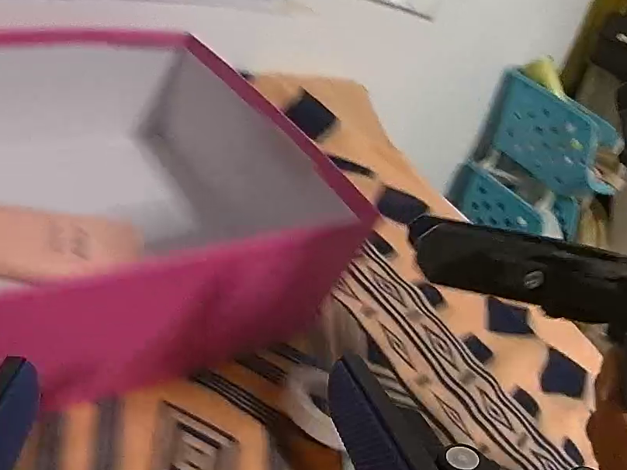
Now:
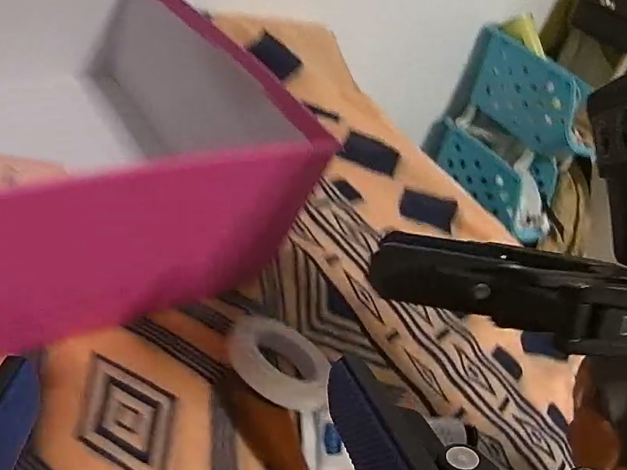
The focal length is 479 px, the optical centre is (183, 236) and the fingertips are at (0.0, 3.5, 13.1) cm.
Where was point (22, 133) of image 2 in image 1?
[83, 192]
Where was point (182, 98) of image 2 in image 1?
[233, 163]
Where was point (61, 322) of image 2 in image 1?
[133, 374]
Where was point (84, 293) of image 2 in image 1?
[153, 349]
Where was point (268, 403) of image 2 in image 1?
[317, 443]
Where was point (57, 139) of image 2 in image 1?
[116, 197]
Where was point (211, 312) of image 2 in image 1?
[266, 364]
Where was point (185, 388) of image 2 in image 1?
[244, 431]
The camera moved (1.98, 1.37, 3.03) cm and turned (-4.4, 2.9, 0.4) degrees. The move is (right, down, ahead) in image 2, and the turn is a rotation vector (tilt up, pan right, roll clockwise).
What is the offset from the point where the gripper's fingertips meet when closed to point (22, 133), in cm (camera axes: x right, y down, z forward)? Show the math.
Same point in image 1: (83, 192)
Lens distortion: too large to triangulate
Depth by eye ≈ 32.1 cm
Right of the camera ≈ -11.5 cm
Down from the camera ≈ -7.4 cm
From the fingertips = (right, down, depth) - fingertips = (-11.5, -7.4, 32.1) - (0.0, 3.5, 13.1) = (-11.5, -10.9, 19.0) cm
Would closing now pinch that exact spot? no
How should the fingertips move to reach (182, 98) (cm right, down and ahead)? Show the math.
Same point in image 1: (233, 163)
Lens distortion: small
With the camera's turn undone = (233, 163) rotated by (4.4, -2.9, -0.4) degrees = (209, 125)
Parallax in x = 209 - 182 = 27 px
Pixels from centre = 209 - 183 = 26 px
Depth = (focal length × move right - pixels from centre × move ahead) / parallax = (479 × 1.98 - 26 × 3.03) / 27 = (948.42 - 78.78) / 27 = 869.64 / 27 = 32.2 cm
Right of the camera ≈ -0.1 cm
Down from the camera ≈ -9.6 cm
From the fingertips = (right, down, depth) - fingertips = (-0.1, -9.6, 32.2) - (0.0, 3.5, 13.1) = (-0.1, -13.1, 19.1) cm
Would closing now pinch that exact spot? no
